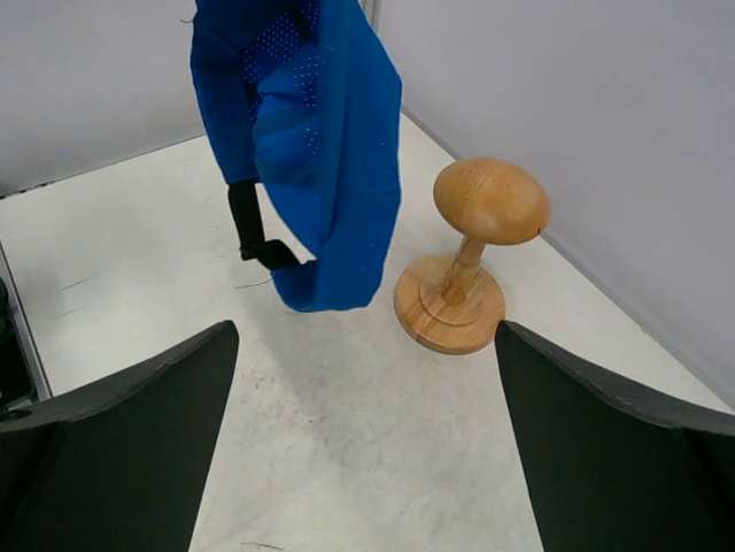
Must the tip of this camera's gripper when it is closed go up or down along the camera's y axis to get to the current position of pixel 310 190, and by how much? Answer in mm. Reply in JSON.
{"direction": "up", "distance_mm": 69}

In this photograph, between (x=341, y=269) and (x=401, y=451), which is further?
(x=401, y=451)

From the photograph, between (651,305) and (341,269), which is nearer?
(341,269)

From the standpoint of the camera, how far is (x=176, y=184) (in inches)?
28.22

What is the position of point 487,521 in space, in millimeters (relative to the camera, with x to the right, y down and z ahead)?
(128, 258, 480)

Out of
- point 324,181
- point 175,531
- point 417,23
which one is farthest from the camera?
point 417,23

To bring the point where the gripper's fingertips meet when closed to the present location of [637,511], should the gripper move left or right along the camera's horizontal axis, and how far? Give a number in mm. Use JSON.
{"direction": "right", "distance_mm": 45}

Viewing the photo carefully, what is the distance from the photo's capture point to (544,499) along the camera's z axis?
110 mm

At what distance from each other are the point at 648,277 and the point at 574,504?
655mm

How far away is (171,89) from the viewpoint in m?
0.759

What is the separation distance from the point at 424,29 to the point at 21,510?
0.879m

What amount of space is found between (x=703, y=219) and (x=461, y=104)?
0.422m

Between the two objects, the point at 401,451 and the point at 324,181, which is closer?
the point at 324,181

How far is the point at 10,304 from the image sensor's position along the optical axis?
56.5 cm

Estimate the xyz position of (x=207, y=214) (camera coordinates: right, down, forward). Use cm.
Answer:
(-24.8, -10.3, 68.6)

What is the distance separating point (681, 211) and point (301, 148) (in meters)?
0.537

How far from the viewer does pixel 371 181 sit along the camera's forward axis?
197 millimetres

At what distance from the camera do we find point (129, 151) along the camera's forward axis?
795 mm

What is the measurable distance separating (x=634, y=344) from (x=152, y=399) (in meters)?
0.687

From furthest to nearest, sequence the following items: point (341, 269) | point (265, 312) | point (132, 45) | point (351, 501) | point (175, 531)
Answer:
point (132, 45) → point (265, 312) → point (351, 501) → point (341, 269) → point (175, 531)

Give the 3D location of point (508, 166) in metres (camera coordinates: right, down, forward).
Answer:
(0.146, -0.121, 0.469)

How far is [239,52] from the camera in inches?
11.12

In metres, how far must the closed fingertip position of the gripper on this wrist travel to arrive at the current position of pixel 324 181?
0.075

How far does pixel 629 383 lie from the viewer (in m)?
0.094

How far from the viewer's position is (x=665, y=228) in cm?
58.9

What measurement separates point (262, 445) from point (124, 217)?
0.408 metres

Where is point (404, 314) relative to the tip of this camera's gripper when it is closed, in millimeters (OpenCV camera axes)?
(49, 26, 449)
